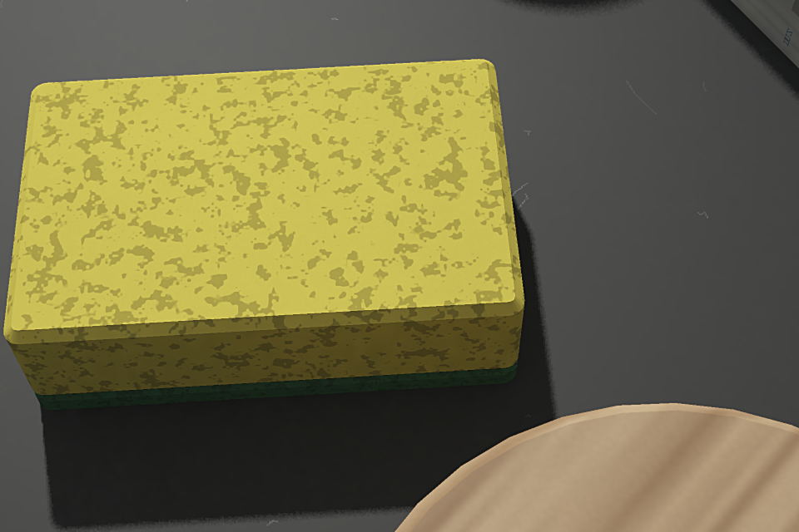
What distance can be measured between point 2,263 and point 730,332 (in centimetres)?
16.6

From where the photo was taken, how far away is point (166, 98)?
298 mm

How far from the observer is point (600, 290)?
30.6 cm

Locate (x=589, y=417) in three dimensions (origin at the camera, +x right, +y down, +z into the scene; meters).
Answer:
(0.023, 0.018, 0.164)

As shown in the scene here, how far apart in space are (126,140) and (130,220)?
0.070 ft

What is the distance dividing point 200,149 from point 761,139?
0.447 feet

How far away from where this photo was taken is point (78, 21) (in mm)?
353

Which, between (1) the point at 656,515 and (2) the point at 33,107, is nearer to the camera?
(1) the point at 656,515

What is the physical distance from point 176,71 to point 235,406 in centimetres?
9.8

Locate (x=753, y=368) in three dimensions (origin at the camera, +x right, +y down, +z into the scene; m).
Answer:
(0.077, 0.022, 0.294)

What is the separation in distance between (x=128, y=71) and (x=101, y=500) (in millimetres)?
117

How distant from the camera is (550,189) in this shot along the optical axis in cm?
32.2

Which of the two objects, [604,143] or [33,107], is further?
[604,143]

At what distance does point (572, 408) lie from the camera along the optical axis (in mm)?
290

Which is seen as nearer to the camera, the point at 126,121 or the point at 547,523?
the point at 547,523

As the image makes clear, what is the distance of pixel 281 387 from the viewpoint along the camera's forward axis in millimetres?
288

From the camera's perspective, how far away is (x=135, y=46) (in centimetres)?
34.8

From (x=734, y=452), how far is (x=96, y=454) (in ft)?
0.536

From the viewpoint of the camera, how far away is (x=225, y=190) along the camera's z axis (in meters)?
0.284

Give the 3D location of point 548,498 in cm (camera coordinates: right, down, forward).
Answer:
(1.7, 2.7, 15.8)

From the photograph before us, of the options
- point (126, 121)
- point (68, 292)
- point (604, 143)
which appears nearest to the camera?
point (68, 292)

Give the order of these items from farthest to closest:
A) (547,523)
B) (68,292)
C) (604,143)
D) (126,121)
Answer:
(604,143)
(126,121)
(68,292)
(547,523)

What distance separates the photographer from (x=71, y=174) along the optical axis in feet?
0.940
